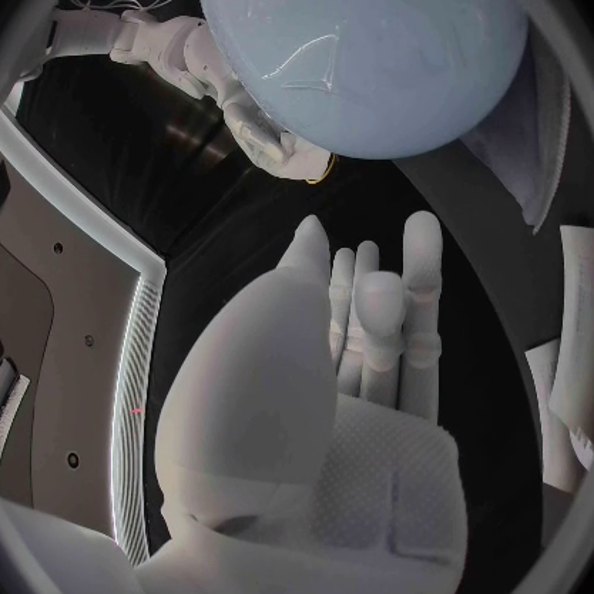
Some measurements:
From the lens, the spot at pixel (123, 230) is about 1.123 m away.
The estimated distance from the spot at pixel (221, 137) to the spot at pixel (225, 174) is 0.213 m.
A string stretched from the spot at pixel (208, 138) to the spot at pixel (205, 242) would measure 0.551 m.
When the spot at pixel (208, 138) and the spot at pixel (190, 269) are compared by camera distance, the farther is the spot at pixel (190, 269).
The spot at pixel (158, 285) is farther from the camera than the spot at pixel (225, 174) by 0.223 m.
Looking through the camera, the spot at pixel (205, 242) is about 1.205 m away.
The spot at pixel (221, 137) is at a depth of 1.005 m.
